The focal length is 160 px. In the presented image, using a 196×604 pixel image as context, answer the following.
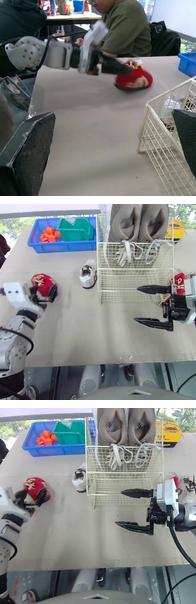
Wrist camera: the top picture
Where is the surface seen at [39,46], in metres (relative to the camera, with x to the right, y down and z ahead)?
(-0.119, -0.104, 0.327)

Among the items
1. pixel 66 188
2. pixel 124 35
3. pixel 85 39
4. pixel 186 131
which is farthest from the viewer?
pixel 124 35

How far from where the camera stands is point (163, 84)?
48.9 cm

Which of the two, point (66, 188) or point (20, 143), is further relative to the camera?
point (66, 188)

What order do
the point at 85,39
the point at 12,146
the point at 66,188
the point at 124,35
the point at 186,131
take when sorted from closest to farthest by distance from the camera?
the point at 12,146
the point at 186,131
the point at 66,188
the point at 85,39
the point at 124,35

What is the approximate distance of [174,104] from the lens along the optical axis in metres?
0.34

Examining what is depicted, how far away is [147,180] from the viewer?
24.0cm

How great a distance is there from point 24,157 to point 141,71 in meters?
0.41

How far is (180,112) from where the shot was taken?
0.09 metres

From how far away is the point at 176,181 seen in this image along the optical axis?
0.776 ft

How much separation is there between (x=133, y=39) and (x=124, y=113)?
24.35 inches

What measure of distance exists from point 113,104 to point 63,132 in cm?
14.3

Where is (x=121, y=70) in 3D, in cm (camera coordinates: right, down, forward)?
(5.4, -6.4, 37.2)

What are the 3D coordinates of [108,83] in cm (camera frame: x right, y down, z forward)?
(3.2, -4.3, 48.4)

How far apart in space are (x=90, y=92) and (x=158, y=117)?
25.6 centimetres

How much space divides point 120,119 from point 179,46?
2.340 feet

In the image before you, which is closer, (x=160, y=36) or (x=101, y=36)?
(x=101, y=36)

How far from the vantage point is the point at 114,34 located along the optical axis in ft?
2.82

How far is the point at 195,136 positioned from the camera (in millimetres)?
77

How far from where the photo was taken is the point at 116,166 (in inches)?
10.17

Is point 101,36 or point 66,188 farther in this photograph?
point 101,36

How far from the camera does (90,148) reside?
288 millimetres

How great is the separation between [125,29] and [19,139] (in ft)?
2.91
